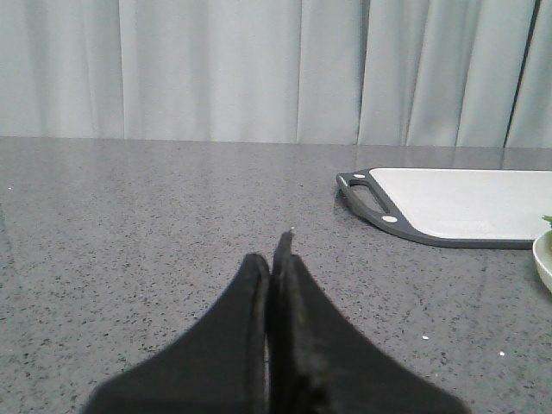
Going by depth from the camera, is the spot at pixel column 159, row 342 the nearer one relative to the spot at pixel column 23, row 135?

yep

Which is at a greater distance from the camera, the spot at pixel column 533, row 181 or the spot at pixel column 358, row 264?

spot at pixel column 533, row 181

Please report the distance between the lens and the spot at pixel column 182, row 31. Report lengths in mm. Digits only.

720

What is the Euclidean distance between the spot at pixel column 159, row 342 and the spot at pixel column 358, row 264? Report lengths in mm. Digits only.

171

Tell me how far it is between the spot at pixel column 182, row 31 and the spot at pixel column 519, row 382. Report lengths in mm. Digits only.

679

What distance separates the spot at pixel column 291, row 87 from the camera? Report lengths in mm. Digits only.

756

